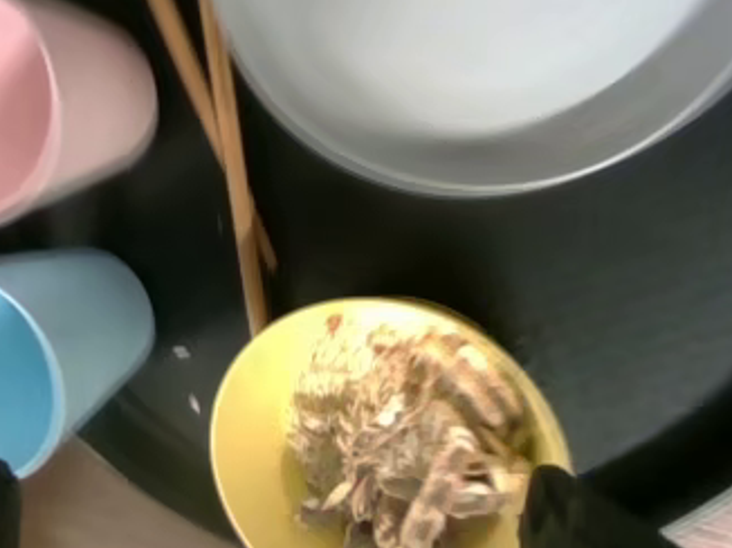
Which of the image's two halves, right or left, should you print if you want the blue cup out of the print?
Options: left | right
right

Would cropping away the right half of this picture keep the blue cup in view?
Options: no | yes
yes

